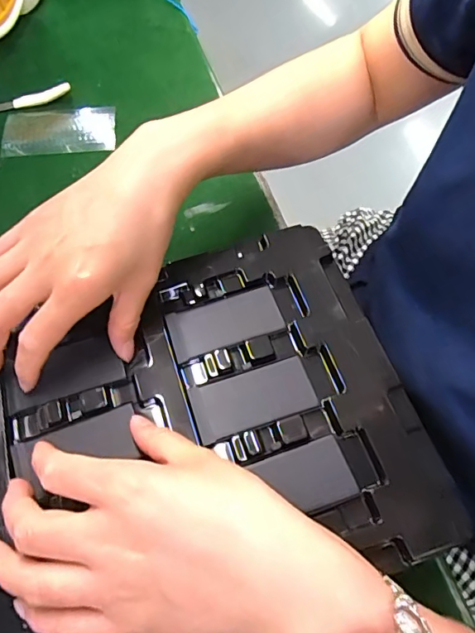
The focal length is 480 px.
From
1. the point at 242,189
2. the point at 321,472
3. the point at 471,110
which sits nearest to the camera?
the point at 471,110

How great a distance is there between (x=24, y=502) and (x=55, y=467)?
3.0cm

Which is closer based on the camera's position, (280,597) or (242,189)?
(280,597)

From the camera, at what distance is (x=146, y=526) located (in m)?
0.22

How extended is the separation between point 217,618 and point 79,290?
17.1cm

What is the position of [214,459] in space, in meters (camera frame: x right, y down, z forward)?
(-0.013, 0.072, 0.255)

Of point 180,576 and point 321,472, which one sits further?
point 321,472

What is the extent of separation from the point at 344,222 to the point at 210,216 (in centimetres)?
20.7

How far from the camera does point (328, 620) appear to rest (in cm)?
21.5

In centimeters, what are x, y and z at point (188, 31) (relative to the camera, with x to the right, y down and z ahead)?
(-5.9, -33.6, 53.6)

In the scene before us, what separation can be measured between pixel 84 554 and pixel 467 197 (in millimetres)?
250

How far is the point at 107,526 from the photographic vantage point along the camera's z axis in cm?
22.7

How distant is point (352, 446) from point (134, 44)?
1.620 feet

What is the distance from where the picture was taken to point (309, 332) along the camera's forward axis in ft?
1.08

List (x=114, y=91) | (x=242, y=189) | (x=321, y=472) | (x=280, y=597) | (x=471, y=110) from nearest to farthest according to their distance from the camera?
1. (x=280, y=597)
2. (x=471, y=110)
3. (x=321, y=472)
4. (x=242, y=189)
5. (x=114, y=91)

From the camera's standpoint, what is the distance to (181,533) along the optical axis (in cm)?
22.3

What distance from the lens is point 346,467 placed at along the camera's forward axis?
29.7cm

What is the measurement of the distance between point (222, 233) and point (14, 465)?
0.24 metres

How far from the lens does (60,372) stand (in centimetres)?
31.3

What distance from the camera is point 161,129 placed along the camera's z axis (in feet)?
0.98

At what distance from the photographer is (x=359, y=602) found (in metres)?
0.22

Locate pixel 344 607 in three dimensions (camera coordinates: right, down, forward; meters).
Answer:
(0.043, 0.120, 0.216)
